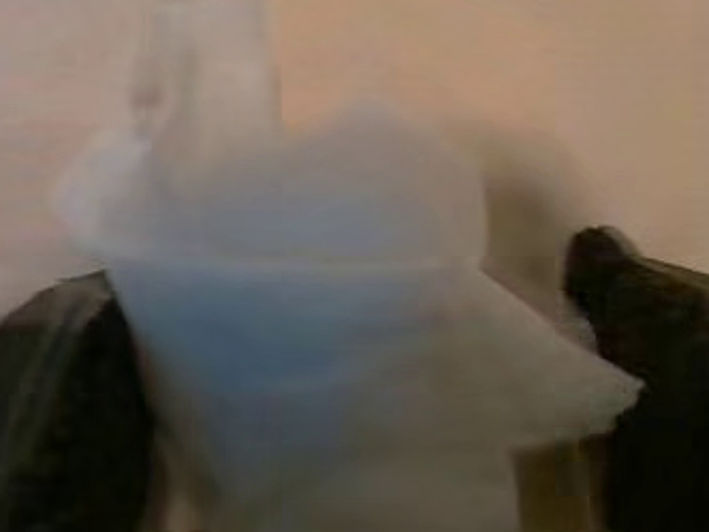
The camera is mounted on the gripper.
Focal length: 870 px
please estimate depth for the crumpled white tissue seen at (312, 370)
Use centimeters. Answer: 7.9 cm
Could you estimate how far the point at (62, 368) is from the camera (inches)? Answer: 2.7 in
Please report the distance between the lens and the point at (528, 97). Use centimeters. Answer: 10.9 cm
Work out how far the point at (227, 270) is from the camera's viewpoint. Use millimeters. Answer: 78 mm
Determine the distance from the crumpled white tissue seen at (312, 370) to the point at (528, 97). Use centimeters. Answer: 5.0 cm
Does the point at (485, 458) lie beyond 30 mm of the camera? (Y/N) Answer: Y
